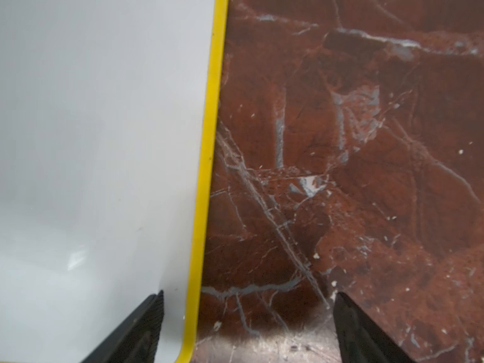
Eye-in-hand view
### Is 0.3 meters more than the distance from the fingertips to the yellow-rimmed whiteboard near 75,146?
yes

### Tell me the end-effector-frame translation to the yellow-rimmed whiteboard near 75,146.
left: 0.079 meters, up: 0.059 meters, forward: 0.034 meters

